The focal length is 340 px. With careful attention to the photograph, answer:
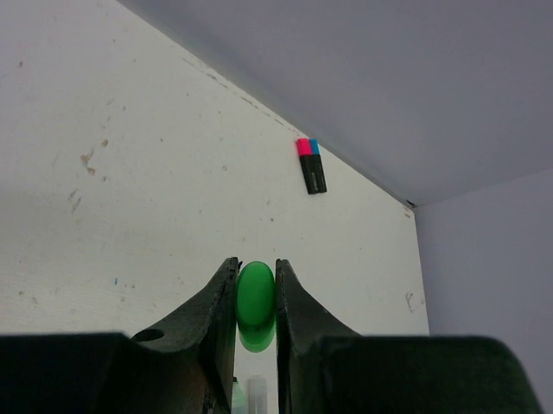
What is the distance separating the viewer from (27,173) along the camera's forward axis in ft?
1.006

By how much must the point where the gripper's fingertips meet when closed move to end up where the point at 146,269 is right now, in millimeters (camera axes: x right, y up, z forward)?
(-138, -40, 213)

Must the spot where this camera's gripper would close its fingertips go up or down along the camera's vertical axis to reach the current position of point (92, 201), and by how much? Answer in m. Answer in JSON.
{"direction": "up", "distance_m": 0.033}

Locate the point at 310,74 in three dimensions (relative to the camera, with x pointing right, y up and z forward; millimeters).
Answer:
(49, 231, 574)

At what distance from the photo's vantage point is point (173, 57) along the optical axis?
47.3 centimetres

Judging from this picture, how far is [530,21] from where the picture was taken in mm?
472

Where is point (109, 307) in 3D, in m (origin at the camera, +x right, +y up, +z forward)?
(-0.168, -0.095, 0.325)

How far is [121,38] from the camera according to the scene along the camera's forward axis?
421 mm

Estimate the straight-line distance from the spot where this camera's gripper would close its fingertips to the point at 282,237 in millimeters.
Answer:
383

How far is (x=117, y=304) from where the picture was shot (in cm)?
33.1

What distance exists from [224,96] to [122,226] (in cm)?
27.0

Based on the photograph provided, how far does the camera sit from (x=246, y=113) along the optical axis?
1.809 ft

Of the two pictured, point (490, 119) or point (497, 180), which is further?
point (497, 180)

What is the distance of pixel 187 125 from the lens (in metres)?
0.457

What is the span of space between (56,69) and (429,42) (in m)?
0.502

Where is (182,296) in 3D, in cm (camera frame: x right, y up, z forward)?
(-11.3, -9.9, 38.3)

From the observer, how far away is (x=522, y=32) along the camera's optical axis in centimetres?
48.6

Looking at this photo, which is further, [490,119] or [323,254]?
[490,119]

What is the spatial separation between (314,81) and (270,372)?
46.8 centimetres

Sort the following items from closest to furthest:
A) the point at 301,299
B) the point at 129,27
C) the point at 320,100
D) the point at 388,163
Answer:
the point at 301,299, the point at 129,27, the point at 320,100, the point at 388,163

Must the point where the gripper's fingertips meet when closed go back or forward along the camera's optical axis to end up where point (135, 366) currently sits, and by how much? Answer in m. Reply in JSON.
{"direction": "back", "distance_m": 0.113}

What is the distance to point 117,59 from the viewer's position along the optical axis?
409mm

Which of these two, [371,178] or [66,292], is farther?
[371,178]

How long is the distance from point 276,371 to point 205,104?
38.6 cm

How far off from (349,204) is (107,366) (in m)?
0.691

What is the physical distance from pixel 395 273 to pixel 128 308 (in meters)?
0.595

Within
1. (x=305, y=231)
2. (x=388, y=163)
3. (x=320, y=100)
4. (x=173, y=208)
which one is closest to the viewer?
(x=173, y=208)
